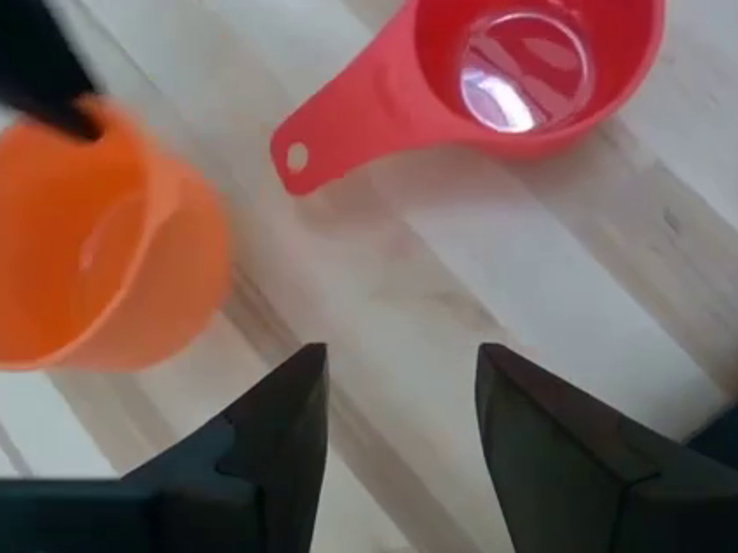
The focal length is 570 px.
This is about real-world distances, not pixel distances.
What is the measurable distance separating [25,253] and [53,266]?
0.01m

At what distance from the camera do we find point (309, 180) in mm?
211

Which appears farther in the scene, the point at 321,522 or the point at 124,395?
the point at 124,395

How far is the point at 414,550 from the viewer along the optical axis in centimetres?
23.1

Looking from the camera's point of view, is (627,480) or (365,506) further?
(365,506)

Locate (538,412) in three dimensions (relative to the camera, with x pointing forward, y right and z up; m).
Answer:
(0.077, 0.023, -0.018)

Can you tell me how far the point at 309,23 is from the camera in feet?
0.82

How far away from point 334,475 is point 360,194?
0.392 feet

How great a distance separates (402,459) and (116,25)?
0.24m

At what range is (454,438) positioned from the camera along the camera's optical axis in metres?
0.23

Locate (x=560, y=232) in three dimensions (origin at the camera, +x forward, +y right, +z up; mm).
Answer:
(225, 75, 17)

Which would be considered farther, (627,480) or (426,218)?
(426,218)

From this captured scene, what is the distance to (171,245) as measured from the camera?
0.16m

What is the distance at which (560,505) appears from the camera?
2.84 inches

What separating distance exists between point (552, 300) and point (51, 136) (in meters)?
0.19

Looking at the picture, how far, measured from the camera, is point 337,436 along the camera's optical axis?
24.0 cm

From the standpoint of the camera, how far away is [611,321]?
219mm

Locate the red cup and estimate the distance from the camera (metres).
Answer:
(527, 60), 0.224 metres
